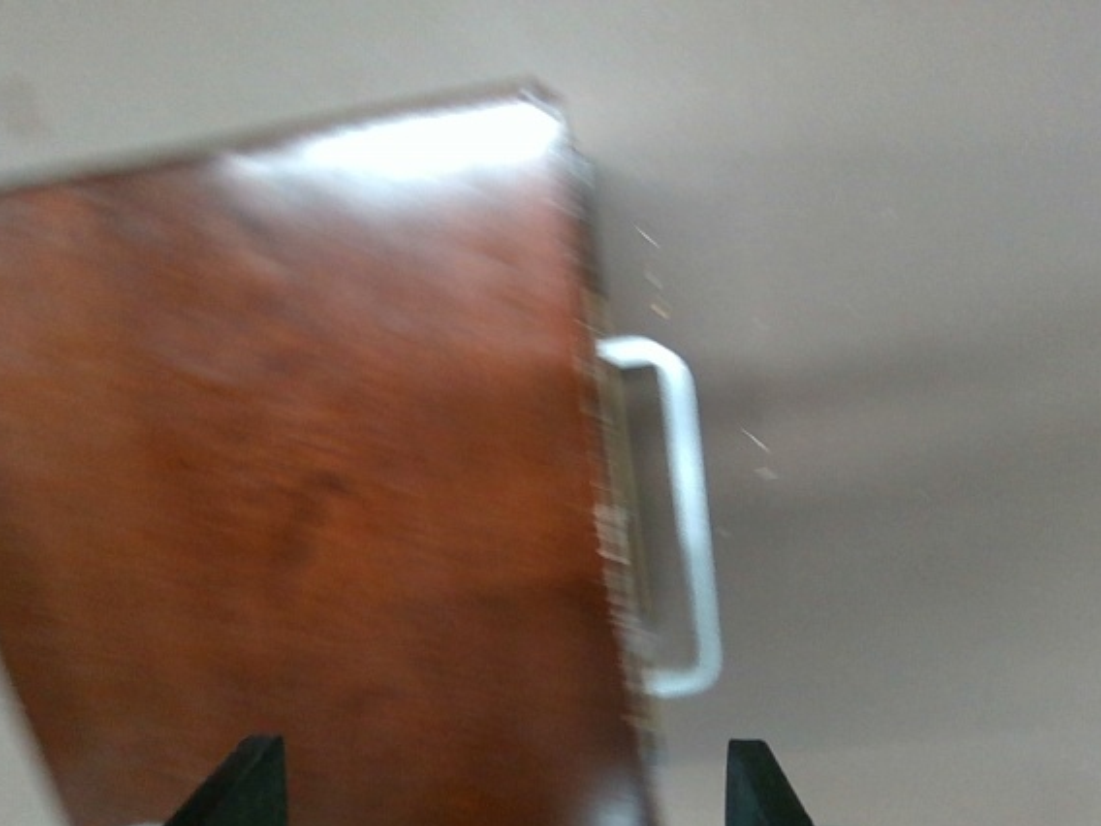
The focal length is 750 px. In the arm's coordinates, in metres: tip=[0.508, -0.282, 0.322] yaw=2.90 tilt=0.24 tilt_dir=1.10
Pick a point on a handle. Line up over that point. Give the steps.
Handle: pixel (692, 541)
Where the gripper would land: (544, 538)
Offset right in the picture ~ 0.083 m
Offset up in the picture ~ -0.091 m
Picture right, in the arm's axes = (cos(yaw), sin(yaw)) = (cos(2.90), sin(2.90)) = (-0.971, 0.239)
Picture up, in the arm's axes = (-sin(yaw), cos(yaw)) = (-0.239, -0.971)
Move = offset right * picture right + offset up * picture up = 0.083 * (-0.971, 0.239) + (-0.091) * (-0.239, -0.971) = (-0.059, 0.108) m
Goal = tip + move = (0.508, -0.282) + (-0.059, 0.108) = (0.449, -0.174) m
Length of the move = sqrt((-0.059)**2 + 0.108**2) = 0.123 m
Already lined up (within 0.02 m)? 0.123 >= 0.02, so no
